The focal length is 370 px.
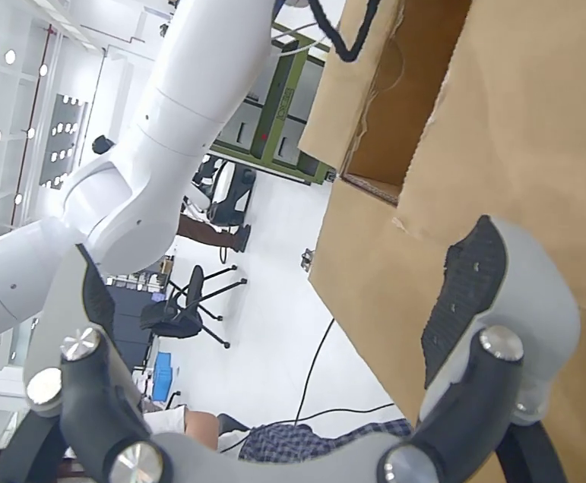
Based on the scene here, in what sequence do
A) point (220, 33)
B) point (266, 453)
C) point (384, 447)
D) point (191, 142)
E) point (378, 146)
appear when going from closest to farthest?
point (384, 447), point (220, 33), point (191, 142), point (378, 146), point (266, 453)

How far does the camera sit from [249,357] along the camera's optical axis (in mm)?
2689

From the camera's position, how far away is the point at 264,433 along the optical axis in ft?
2.87

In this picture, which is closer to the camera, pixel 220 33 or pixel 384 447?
pixel 384 447

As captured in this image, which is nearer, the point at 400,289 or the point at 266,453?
the point at 400,289

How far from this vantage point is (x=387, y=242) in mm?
285

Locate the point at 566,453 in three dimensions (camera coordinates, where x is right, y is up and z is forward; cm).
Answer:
(11.4, -8.9, 14.8)

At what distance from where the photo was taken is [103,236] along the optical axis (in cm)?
31.0

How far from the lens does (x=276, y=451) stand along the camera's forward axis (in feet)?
2.57

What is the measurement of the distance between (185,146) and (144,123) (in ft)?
0.12

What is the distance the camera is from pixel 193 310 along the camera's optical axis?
10.332 feet

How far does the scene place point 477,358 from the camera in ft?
0.24

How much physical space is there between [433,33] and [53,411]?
403 mm

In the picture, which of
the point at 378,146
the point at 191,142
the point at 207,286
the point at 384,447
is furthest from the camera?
the point at 207,286

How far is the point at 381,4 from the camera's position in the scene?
0.35 metres

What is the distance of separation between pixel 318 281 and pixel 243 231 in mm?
3053

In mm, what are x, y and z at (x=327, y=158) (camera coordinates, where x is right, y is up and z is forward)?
(36, 93, 409)

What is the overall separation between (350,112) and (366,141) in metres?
0.05

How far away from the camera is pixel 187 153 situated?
30.9 centimetres

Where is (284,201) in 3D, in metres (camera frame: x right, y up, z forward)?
(-0.083, 0.292, 2.724)

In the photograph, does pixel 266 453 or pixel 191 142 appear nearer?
pixel 191 142

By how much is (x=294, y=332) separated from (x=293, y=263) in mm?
443

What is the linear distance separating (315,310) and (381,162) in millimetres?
1671
